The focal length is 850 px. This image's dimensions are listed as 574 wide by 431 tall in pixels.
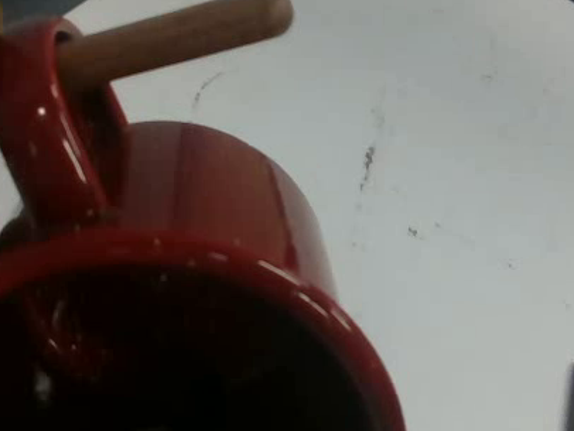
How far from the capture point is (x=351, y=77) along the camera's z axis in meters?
0.615

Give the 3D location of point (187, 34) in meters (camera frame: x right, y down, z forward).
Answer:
(-0.017, -0.032, 0.150)

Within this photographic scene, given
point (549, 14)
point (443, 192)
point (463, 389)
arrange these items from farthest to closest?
point (549, 14), point (443, 192), point (463, 389)

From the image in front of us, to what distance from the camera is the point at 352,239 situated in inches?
20.68

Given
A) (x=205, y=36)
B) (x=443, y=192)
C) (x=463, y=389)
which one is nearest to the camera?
(x=205, y=36)

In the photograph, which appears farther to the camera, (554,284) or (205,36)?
(554,284)

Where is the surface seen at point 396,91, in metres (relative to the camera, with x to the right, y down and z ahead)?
(0.078, -0.089, 0.618)

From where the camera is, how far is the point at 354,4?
0.666 m

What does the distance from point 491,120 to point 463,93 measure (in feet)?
0.097

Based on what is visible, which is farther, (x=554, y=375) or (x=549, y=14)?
(x=549, y=14)

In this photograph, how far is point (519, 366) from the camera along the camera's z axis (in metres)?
0.499

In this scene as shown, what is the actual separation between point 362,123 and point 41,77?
45.0cm

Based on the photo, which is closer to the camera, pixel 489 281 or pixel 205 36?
pixel 205 36

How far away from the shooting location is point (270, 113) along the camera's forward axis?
57.3cm

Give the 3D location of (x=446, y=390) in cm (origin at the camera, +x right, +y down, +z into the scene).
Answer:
(8.8, 9.7, 47.7)

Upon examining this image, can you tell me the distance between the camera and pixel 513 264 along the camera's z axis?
1.791 ft

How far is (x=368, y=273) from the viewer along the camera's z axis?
20.16 inches

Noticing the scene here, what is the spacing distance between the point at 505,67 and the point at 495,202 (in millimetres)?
140

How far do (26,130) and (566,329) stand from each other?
17.32 inches

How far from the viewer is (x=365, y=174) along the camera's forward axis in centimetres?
56.0

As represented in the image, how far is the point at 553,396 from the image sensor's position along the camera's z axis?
0.493 meters

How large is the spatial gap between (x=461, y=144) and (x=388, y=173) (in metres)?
0.068

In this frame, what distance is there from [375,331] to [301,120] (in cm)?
16.2
